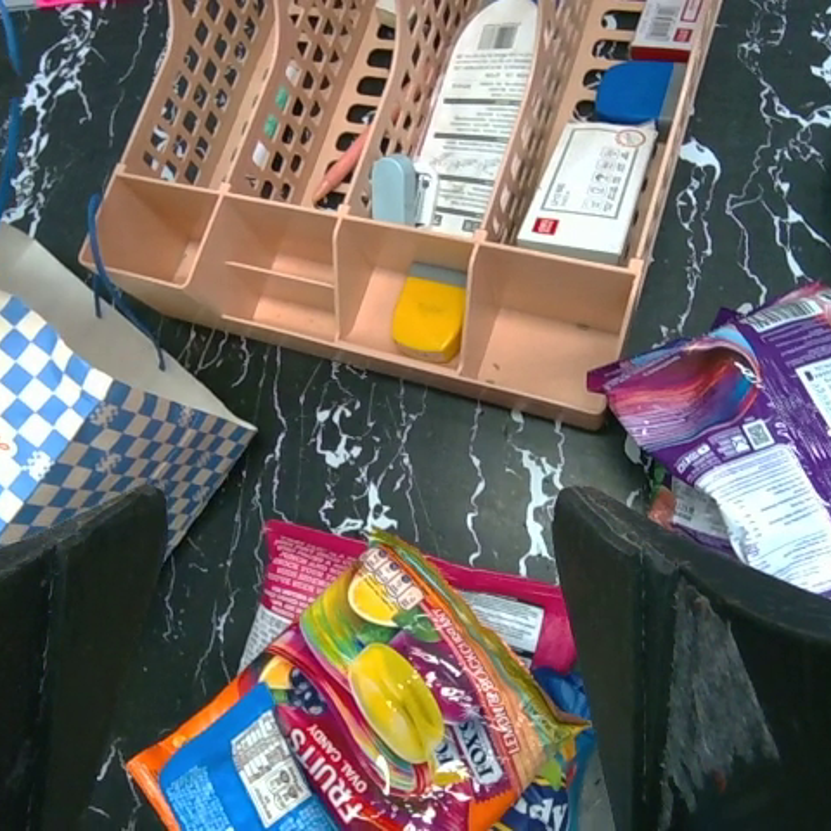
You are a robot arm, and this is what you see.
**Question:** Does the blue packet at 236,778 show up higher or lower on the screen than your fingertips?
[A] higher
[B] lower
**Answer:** [B]

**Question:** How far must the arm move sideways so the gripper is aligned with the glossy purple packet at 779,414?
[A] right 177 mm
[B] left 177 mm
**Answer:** [A]

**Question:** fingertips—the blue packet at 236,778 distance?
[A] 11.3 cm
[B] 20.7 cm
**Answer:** [B]

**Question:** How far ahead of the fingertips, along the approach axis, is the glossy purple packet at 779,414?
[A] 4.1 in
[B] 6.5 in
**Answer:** [A]

